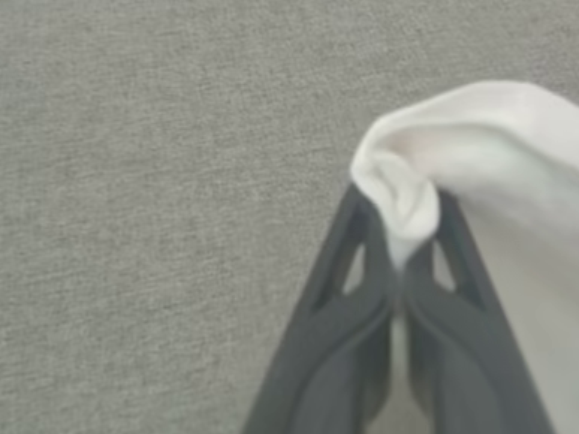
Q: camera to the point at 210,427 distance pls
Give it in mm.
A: Roughly 187mm
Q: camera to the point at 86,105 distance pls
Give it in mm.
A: Roughly 252mm
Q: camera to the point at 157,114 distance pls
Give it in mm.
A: Roughly 247mm
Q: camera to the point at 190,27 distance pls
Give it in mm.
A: Roughly 273mm
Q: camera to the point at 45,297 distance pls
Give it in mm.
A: Roughly 212mm
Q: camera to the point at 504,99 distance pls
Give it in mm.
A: Roughly 90mm
